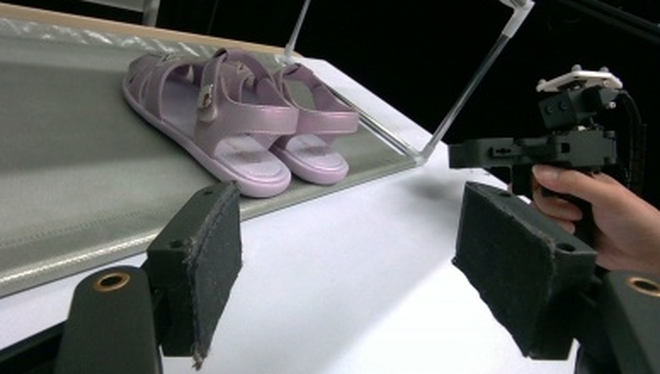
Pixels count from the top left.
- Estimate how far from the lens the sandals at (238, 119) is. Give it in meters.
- About 0.221 m.
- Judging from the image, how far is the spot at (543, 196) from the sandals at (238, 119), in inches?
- About 11.0 in.
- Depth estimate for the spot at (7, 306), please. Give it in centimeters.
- About 13.6 cm.
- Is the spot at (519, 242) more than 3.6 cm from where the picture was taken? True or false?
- True.
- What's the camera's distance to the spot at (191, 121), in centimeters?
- About 26.7 cm.
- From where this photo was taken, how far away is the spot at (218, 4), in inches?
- About 65.1 in.
